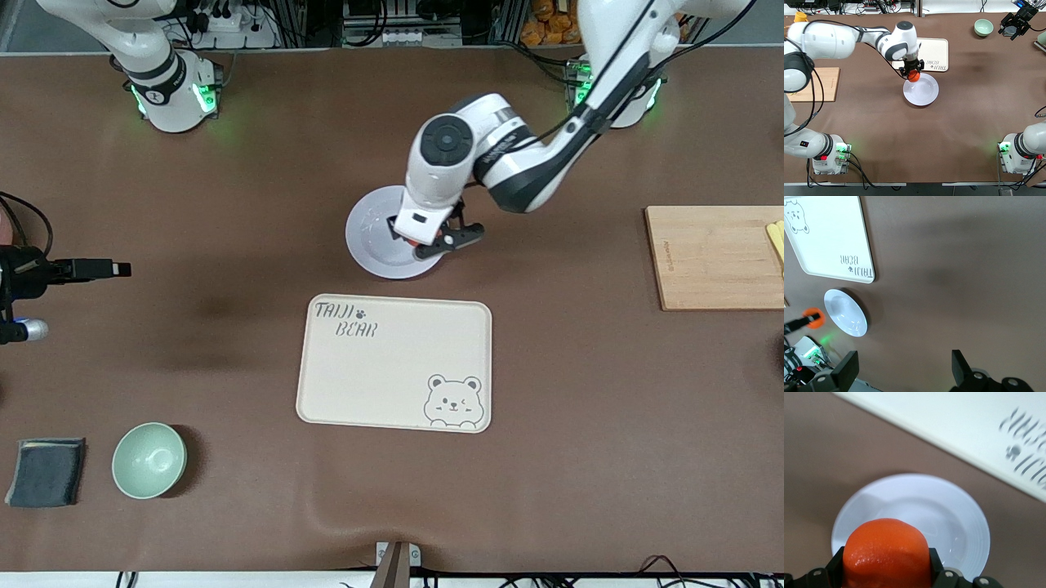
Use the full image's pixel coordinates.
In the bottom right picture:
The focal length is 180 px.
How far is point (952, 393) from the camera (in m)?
0.21
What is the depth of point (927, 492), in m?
0.23
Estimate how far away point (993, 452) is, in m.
0.23
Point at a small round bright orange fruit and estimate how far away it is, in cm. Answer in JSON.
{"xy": [885, 559], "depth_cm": 12.1}
